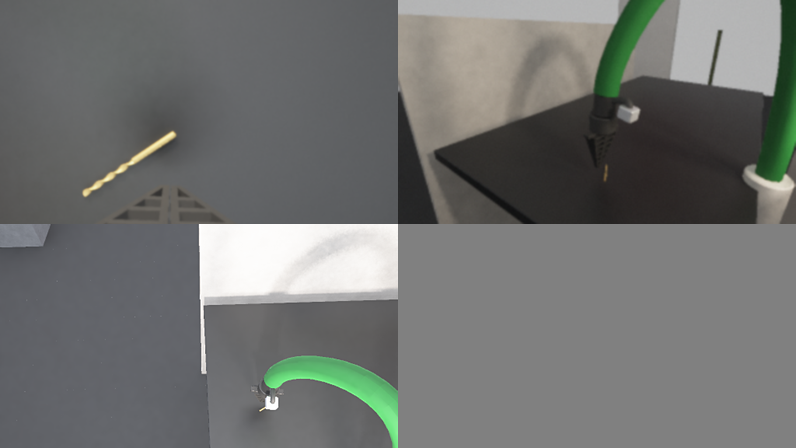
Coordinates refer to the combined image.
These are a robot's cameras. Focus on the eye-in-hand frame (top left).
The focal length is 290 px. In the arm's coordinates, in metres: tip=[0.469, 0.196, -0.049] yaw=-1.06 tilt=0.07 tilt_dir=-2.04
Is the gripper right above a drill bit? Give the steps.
Drill bit: at (132, 161)
Spot straight below the gripper: (168, 172)
Error right in the image ~ -0.021 m
Error up in the image ~ 0.007 m
Image right, in the arm's axes = (cos(yaw), sin(yaw)) = (cos(-1.06), sin(-1.06)) = (0.489, -0.872)
Image up, in the arm's axes = (-sin(yaw), cos(yaw)) = (0.872, 0.489)
Move = error right * image right + error up * image up = -0.021 * (0.489, -0.872) + 0.007 * (0.872, 0.489) = (-0.004, 0.022) m
Target = tip + move = (0.469, 0.196) + (-0.004, 0.022) = (0.465, 0.218) m
Distance to move = sqrt((-0.004)**2 + 0.022**2) = 0.022 m
Lined up (within 0.02 m)? 0.022 >= 0.02, so no
